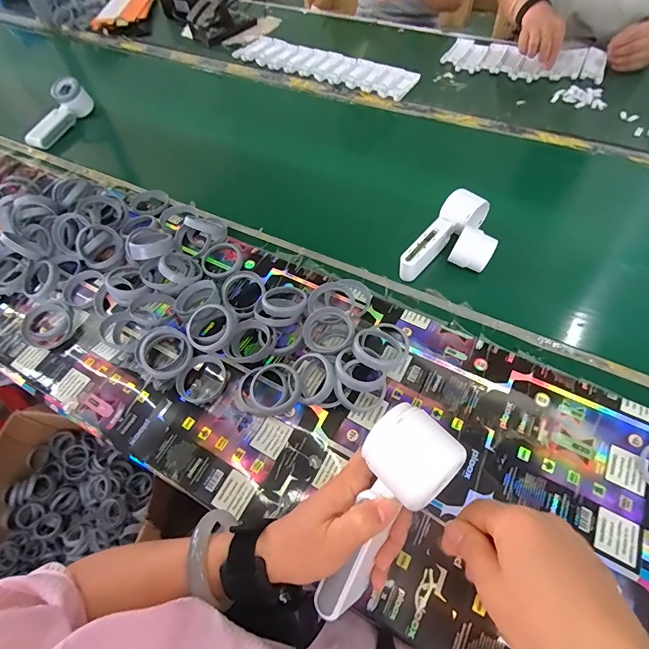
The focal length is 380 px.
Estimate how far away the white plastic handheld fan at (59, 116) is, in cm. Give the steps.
Opposite edges: (24, 140), (84, 88)
Actual size: about 16.6 cm
Size in the image = sqrt((84 - 24)^2 + (140 - 88)^2) = 79 px
Distance = focal length * actual size / size in the image = 380 * 16.6 / 79 = 79.8 cm
